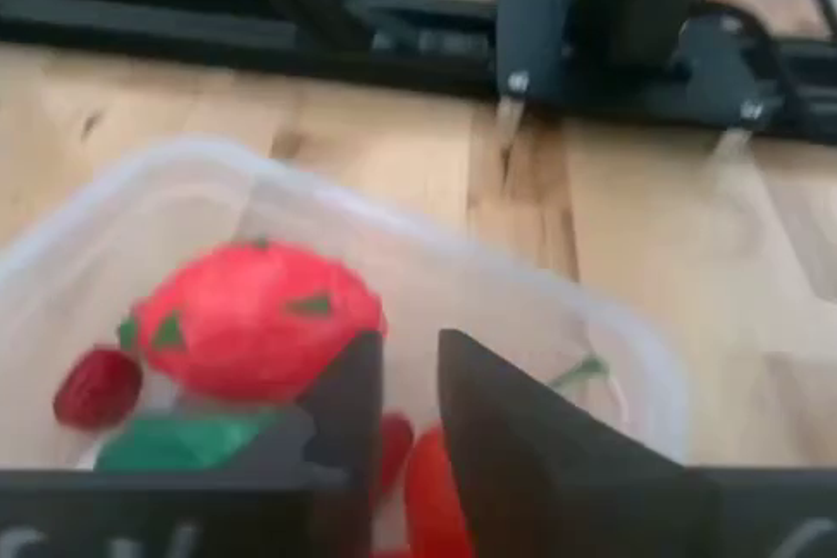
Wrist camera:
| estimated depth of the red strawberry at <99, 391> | 16.0 centimeters |
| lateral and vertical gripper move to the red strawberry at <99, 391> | 8.7 centimeters to the left, 3.8 centimeters down |
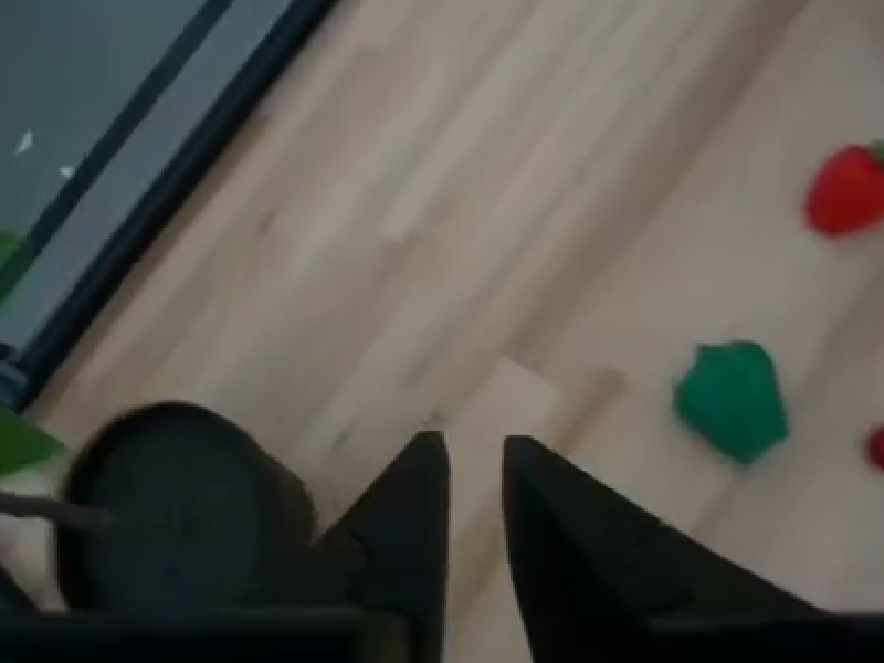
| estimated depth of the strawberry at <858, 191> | 35.3 centimeters |
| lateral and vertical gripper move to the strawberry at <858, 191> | 21.2 centimeters to the right, 0.9 centimeters up |
